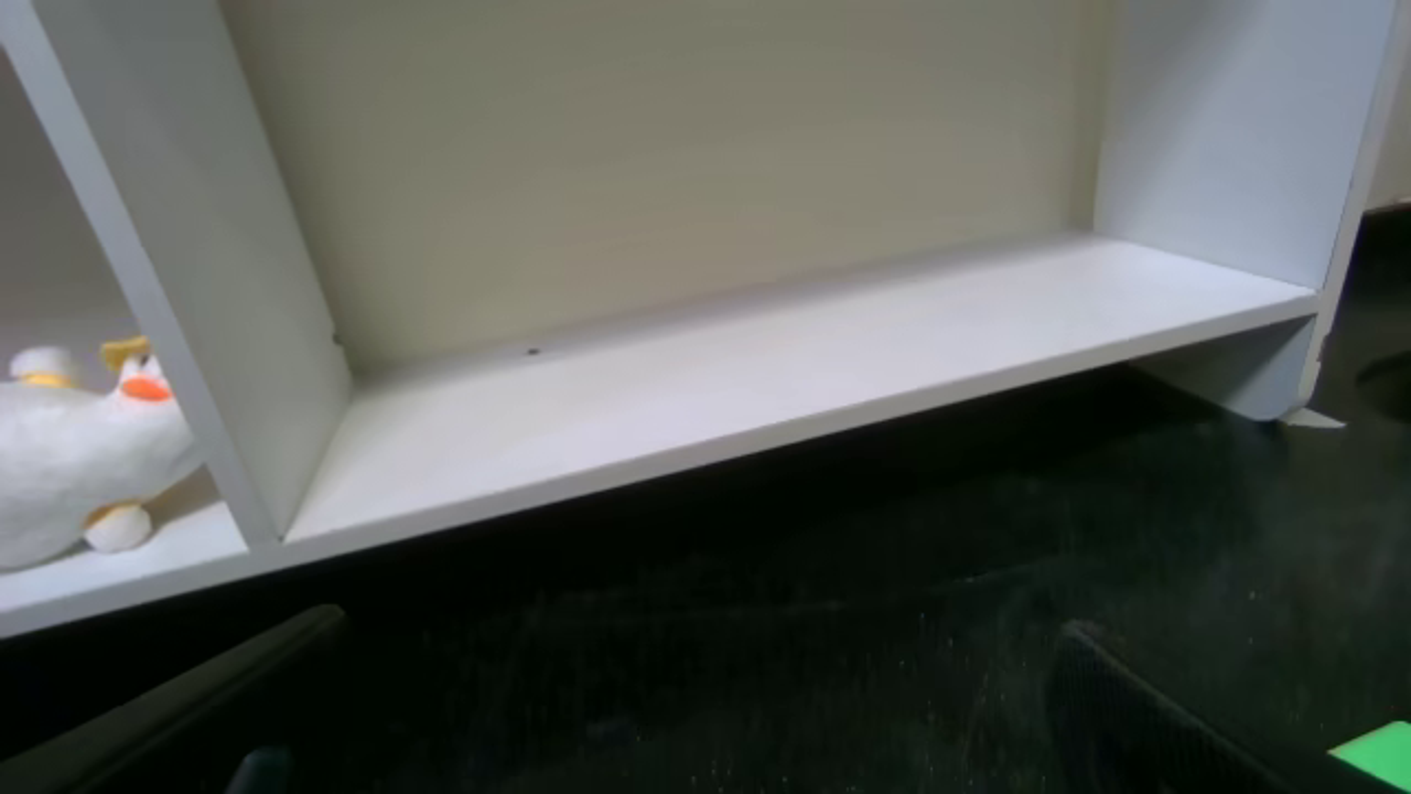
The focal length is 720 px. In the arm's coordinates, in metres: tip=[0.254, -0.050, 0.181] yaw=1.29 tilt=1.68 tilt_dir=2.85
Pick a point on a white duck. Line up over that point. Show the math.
White duck: pixel (78, 453)
Where the gripper would land: below the picture
Error right in the picture ~ -0.279 m
Error up in the picture ~ 0.156 m
Picture right, in the arm's axes = (cos(yaw), sin(yaw)) = (cos(1.29), sin(1.29)) = (0.277, 0.961)
Picture up, in the arm's axes = (-sin(yaw), cos(yaw)) = (-0.961, 0.277)
Move = error right * picture right + error up * picture up = -0.279 * (0.277, 0.961) + 0.156 * (-0.961, 0.277) = (-0.227, -0.225) m
Goal = tip + move = (0.254, -0.050) + (-0.227, -0.225) = (0.027, -0.275) m
Distance to move = sqrt((-0.227)**2 + (-0.225)**2) = 0.320 m
Already lined up (within 0.02 m)? 0.320 >= 0.02, so no
